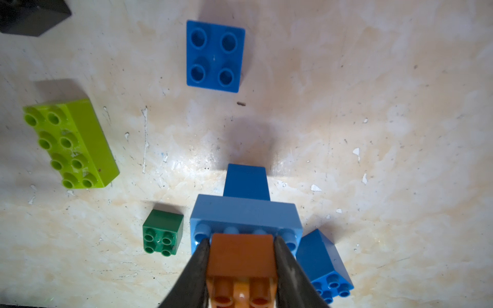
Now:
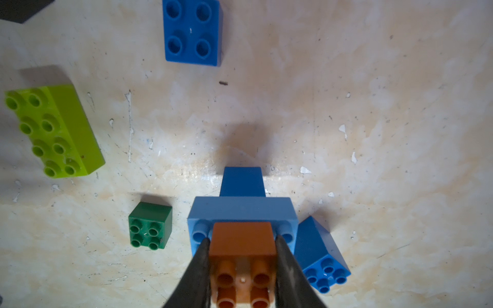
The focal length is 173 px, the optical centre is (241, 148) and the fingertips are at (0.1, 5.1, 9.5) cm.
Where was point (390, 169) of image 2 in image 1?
[399, 190]
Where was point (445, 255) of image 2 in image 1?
[442, 268]
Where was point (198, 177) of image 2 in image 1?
[211, 190]
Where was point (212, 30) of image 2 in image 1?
[236, 59]
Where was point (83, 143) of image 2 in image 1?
[99, 157]
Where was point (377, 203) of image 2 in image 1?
[382, 220]
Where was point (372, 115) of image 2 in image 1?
[387, 141]
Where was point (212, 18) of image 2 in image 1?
[238, 48]
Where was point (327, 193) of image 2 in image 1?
[335, 210]
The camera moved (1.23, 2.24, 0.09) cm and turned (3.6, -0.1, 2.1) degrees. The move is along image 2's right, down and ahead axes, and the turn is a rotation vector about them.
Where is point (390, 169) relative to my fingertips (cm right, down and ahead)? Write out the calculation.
In image 1: (399, 190)
Lens distortion: small
Corrected for the turn = (399, 190) rotated by (-3.6, 0.1, -2.1) degrees = (404, 196)
Shift in y = 196 − 169 = 27 px
Pixels from centre = 196 − 148 = 48 px
Depth = (focal length × move down − pixels from centre × move ahead) / shift = (173 × 2.24 − 48 × 0.09) / 27 = (387.52 − 4.32) / 27 = 383.2 / 27 = 14.2 cm
Right of the camera = (x − centre x) × depth / focal length = (390 − 241) × 14.2 / 173 = 12.2 cm
Down from the camera = (y − centre y) × depth / focal length = (169 − 148) × 14.2 / 173 = 1.7 cm
Offset = (right, down, depth) − fingertips = (12.2, 1.7, 14.2) − (0.1, 5.1, 9.5) = (12.1, -3.4, 4.7) cm
Between the fingers? no
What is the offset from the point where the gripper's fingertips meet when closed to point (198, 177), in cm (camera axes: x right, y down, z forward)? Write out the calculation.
In image 1: (211, 190)
Lens distortion: small
Corrected for the turn = (211, 190) rotated by (-3.6, 0.1, -2.1) degrees = (213, 203)
Shift in y = 203 − 177 = 26 px
Pixels from centre = 203 − 148 = 55 px
Depth = (focal length × move down − pixels from centre × move ahead) / shift = (173 × 2.24 − 55 × 0.09) / 26 = (387.52 − 4.95) / 26 = 382.57 / 26 = 14.7 cm
Right of the camera ≈ -3.6 cm
Down from the camera ≈ 2.3 cm
Offset = (right, down, depth) − fingertips = (-3.6, 2.3, 14.7) − (0.1, 5.1, 9.5) = (-3.7, -2.8, 5.2) cm
Between the fingers? no
